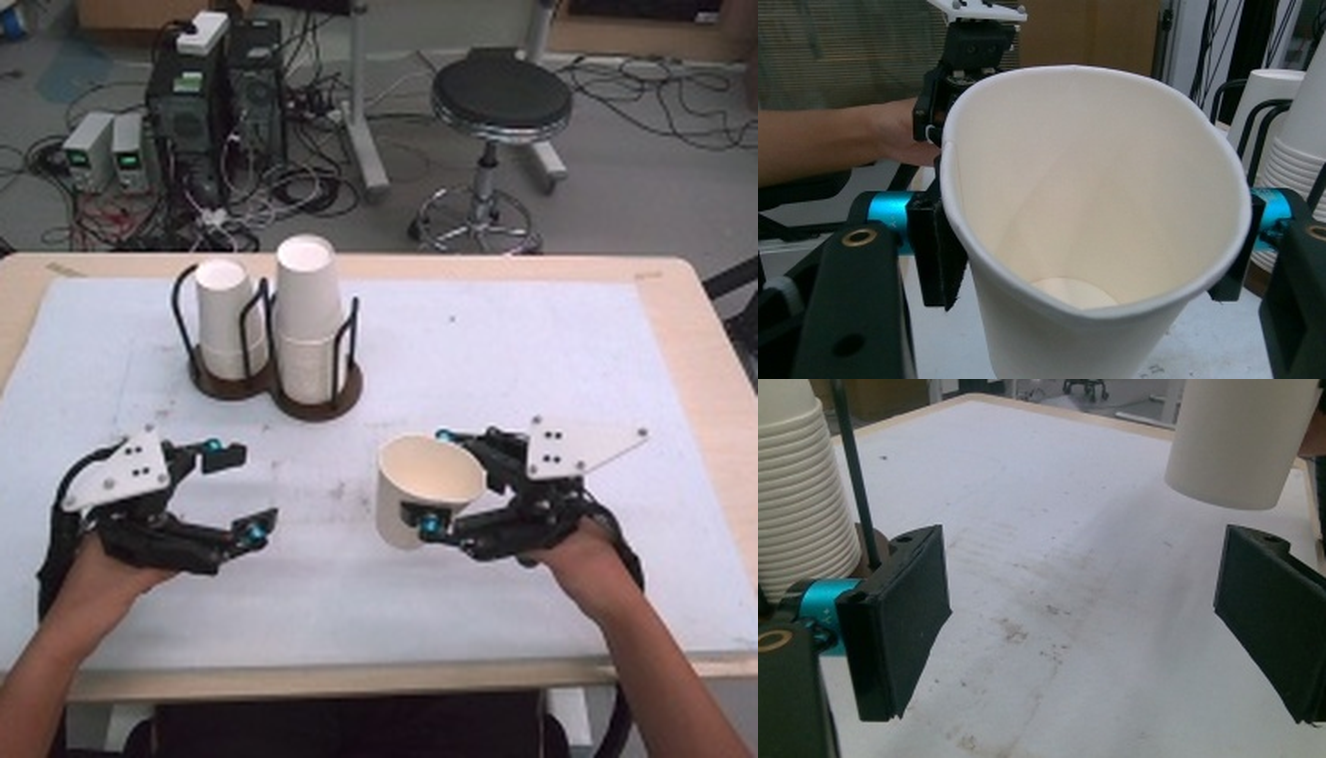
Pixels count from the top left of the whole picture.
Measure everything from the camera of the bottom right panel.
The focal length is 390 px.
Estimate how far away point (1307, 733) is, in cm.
19.0
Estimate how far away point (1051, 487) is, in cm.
39.5
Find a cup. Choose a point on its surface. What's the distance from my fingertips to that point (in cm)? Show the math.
Where the fingertips would meet: at (1081, 571), depth: about 11.4 cm
Cup: at (1237, 412), depth: about 16.2 cm
Ahead = object depth - fingertip depth = 16.2 - 11.4 = 4.8 cm
Right of the fingertips: about 7.0 cm
Down from the fingertips: about -6.3 cm
Distance = sqrt(ahead^2 + right^2 + down^2) = sqrt(4.8^2 + 7.0^2 + (-6.3)^2) = 10.6 cm
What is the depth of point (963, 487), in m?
0.383
